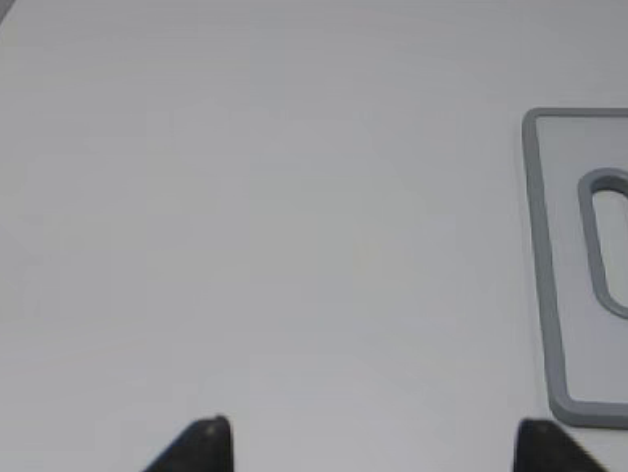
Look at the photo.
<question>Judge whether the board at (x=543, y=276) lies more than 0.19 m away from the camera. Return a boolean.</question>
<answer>true</answer>
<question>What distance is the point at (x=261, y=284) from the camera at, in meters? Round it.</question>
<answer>approx. 0.44 m</answer>
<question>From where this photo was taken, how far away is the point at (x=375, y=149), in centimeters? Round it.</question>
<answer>approx. 51 cm</answer>
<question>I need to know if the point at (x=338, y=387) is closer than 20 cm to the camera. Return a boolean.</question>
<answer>false</answer>
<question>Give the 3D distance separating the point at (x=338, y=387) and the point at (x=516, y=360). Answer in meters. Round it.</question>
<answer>approx. 0.09 m</answer>
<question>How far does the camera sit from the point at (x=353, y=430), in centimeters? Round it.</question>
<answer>approx. 38 cm</answer>
